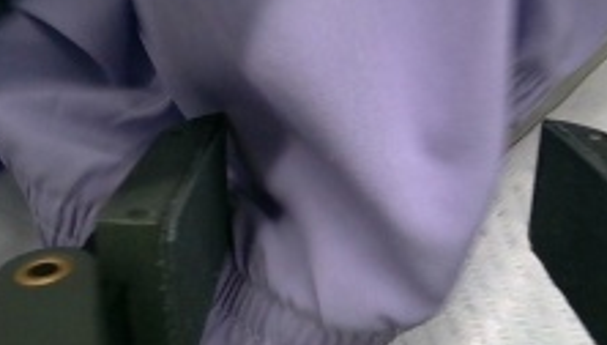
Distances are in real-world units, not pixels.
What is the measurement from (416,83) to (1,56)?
0.08 meters

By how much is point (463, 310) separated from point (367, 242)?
0.06 meters

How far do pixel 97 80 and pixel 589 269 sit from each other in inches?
3.53

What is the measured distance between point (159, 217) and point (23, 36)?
0.199 ft

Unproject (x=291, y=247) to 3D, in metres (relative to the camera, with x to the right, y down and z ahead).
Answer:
(-0.002, 0.011, 0.086)

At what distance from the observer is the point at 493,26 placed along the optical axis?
8.2 centimetres

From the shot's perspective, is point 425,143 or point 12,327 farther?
point 425,143

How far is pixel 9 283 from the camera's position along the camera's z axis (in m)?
0.07

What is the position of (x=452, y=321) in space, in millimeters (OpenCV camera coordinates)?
(32, 32, 128)

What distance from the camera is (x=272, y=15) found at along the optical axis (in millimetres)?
79

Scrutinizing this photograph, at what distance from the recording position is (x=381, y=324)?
0.268 ft

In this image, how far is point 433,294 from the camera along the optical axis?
0.08 metres

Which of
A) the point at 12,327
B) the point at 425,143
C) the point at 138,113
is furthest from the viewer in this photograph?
the point at 138,113

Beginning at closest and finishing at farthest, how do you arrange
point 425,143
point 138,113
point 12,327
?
point 12,327
point 425,143
point 138,113

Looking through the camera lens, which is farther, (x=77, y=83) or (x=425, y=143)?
(x=77, y=83)

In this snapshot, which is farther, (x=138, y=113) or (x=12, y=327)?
(x=138, y=113)

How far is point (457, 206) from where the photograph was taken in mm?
82

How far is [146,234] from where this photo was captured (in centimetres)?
7.0

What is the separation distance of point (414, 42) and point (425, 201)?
0.02m

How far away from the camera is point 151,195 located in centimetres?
7.5

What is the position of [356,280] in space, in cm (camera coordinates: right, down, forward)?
(0.7, 1.5, 8.2)

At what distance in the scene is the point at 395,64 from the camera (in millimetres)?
80
